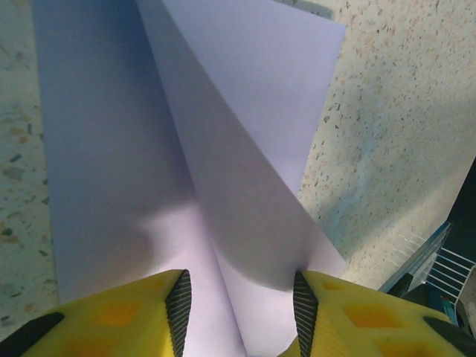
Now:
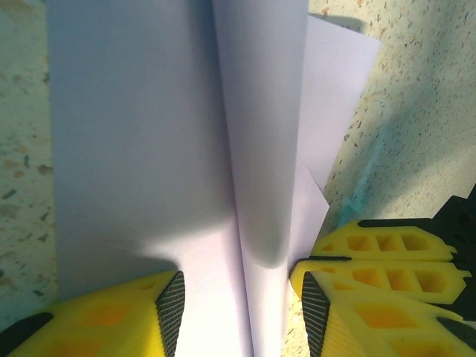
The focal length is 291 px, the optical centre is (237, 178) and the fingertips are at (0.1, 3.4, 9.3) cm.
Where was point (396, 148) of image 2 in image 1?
[379, 132]
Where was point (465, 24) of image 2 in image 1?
[437, 11]
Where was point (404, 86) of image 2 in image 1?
[380, 71]
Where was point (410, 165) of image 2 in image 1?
[396, 150]
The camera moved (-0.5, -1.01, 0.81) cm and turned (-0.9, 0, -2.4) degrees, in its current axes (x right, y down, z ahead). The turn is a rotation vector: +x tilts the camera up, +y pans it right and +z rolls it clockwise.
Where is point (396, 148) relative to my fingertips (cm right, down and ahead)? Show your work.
In image 1: (379, 132)
Lens distortion: small
With the camera's turn undone = (379, 132) rotated by (0.9, 0, 2.4) degrees = (381, 133)
Parallax in x = 381 - 396 = -15 px
Pixels from centre = 381 - 237 = 144 px
Depth = (focal length × move right - pixels from centre × move ahead) / parallax = (291 × (-0.5) - 144 × 0.81) / (-15) = (-145.5 - 116.64) / (-15) = -262.14 / (-15) = 17.5 cm
Right of the camera = (x - centre x) × depth / focal length = (396 - 237) × 17.5 / 291 = 9.6 cm
Down from the camera = (y - centre y) × depth / focal length = (148 - 178) × 17.5 / 291 = -1.8 cm
Offset = (right, down, depth) - fingertips = (9.6, -1.8, 17.5) - (0.1, 3.4, 9.3) = (9.5, -5.2, 8.2) cm
Between the fingers? no
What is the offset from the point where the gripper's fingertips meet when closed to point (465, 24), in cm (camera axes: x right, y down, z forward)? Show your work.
In image 1: (437, 11)
Lens distortion: small
With the camera's turn undone = (437, 11) rotated by (0.9, 0, 2.4) degrees = (446, 14)
Parallax in x = 446 - 465 = -19 px
Pixels from centre = 446 - 237 = 209 px
Depth = (focal length × move right - pixels from centre × move ahead) / parallax = (291 × (-0.5) - 209 × 0.81) / (-19) = (-145.5 - 169.29) / (-19) = -314.79 / (-19) = 16.6 cm
Right of the camera = (x - centre x) × depth / focal length = (465 - 237) × 16.6 / 291 = 13.0 cm
Down from the camera = (y - centre y) × depth / focal length = (24 - 178) × 16.6 / 291 = -8.8 cm
Offset = (right, down, depth) - fingertips = (13.0, -8.8, 16.6) - (0.1, 3.4, 9.3) = (12.9, -12.2, 7.3) cm
Between the fingers? no
